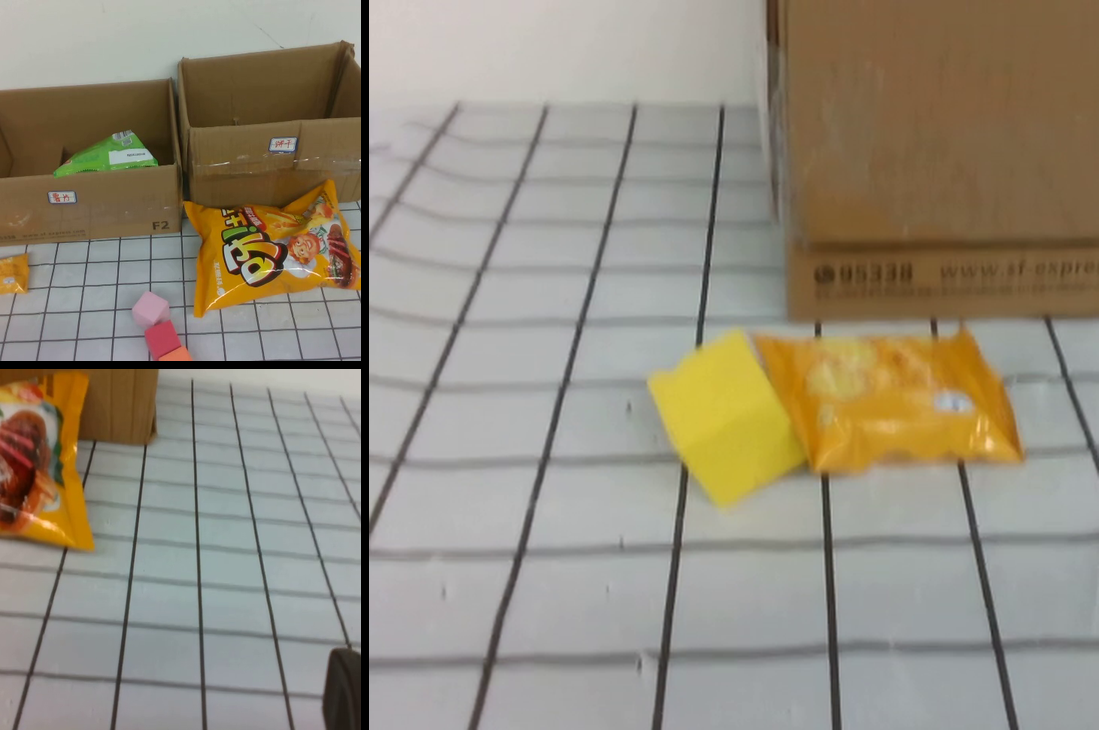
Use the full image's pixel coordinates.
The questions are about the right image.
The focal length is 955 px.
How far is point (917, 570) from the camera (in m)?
0.308
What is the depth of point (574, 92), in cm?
55.4
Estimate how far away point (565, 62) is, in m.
0.542
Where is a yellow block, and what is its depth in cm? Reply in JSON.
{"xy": [725, 417], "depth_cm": 30.6}
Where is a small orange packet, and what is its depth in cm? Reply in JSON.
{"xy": [890, 402], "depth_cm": 32.8}
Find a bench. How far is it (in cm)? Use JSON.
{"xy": [547, 605], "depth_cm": 29.3}
